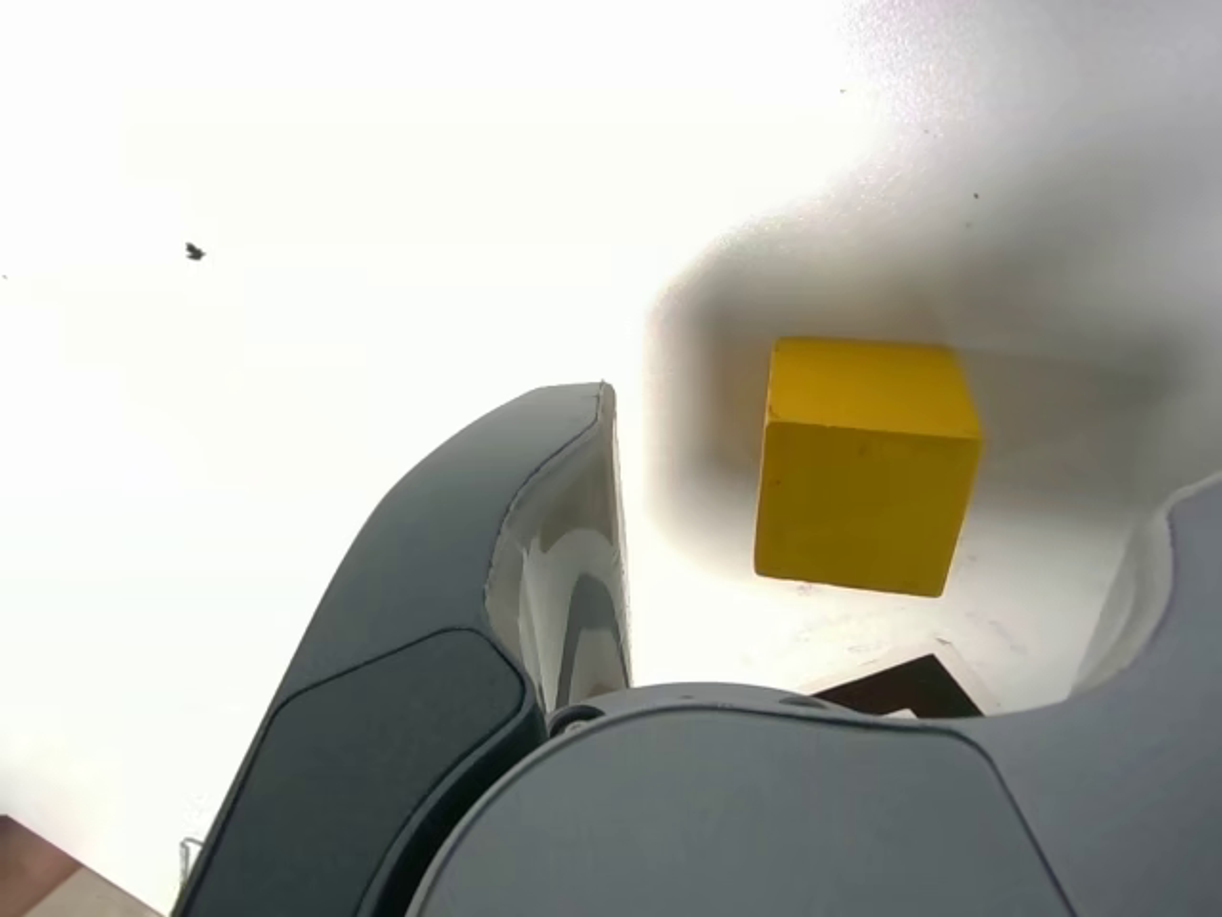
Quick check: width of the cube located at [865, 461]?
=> ~1.6 inches
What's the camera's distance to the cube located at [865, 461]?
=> ~5.7 inches
